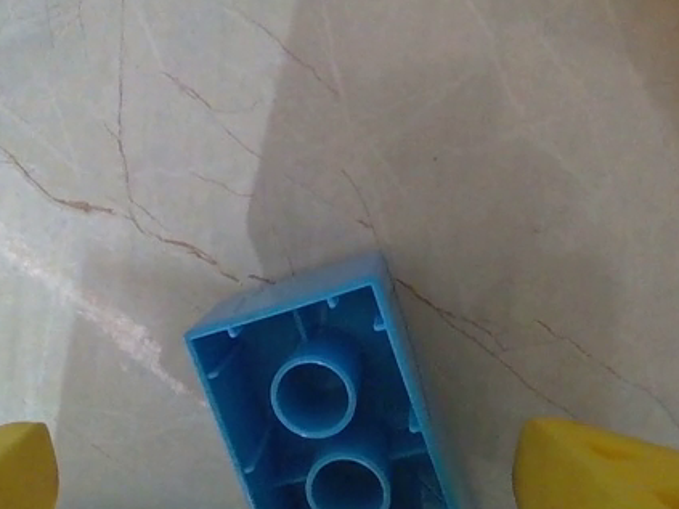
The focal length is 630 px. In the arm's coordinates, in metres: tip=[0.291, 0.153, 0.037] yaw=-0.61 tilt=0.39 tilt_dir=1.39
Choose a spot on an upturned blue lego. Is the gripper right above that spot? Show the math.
Upturned blue lego: at (337, 472)
Going straight down, the gripper lands at: (291, 433)
Error right in the picture ≈ 0.007 m
Error up in the picture ≈ -0.010 m
Picture right, in the arm's axes = (cos(yaw), sin(yaw)) = (cos(-0.61), sin(-0.61)) = (0.820, -0.573)
Picture up, in the arm's axes = (-sin(yaw), cos(yaw)) = (0.573, 0.820)
Move = error right × picture right + error up × picture up = 0.007 × (0.820, -0.573) + (-0.010) × (0.573, 0.820) = (0.000, -0.012) m
Goal = tip + move = (0.291, 0.153) + (0.000, -0.012) = (0.291, 0.141) m
Distance to move = √(0.000² + (-0.012)²) = 0.012 m
Lined up (within 0.02 m)? 0.012 < 0.02, so yes
